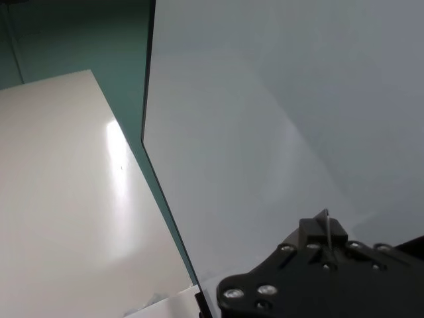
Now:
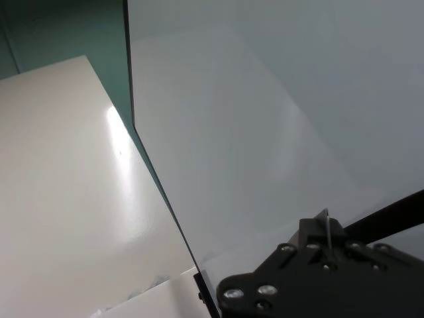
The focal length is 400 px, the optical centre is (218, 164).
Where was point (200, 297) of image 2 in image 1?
[200, 316]
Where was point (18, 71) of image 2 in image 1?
[22, 82]
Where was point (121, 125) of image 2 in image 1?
[123, 140]
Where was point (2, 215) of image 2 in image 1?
out of view
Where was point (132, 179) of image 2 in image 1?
[131, 194]
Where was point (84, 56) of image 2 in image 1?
[89, 70]
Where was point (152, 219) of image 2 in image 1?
[150, 236]
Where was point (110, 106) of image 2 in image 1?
[112, 120]
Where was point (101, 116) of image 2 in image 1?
[103, 130]
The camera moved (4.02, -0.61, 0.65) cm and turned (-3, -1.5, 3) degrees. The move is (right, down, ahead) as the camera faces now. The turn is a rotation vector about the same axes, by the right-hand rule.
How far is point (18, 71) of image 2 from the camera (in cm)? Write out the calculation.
Match in image 1: (22, 82)
Lens distortion: small
Without the rotation = (22, 82) rotated by (3, 1.5, -3) degrees = (28, 71)
Parallax in x = 28 − 18 = 10 px
Pixels from centre = 28 − 218 = -190 px
Depth = (focal length × move right − pixels from centre × move ahead) ÷ parallax = (400 × 4.02 − (-190) × 0.65) ÷ 10 = (1608 − (-123.5)) ÷ 10 = 1731.5 ÷ 10 = 173.2 cm
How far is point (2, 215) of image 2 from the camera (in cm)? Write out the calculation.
Match in image 1: out of view, so can't triangulate
Estimated depth ≈ 128.2 cm
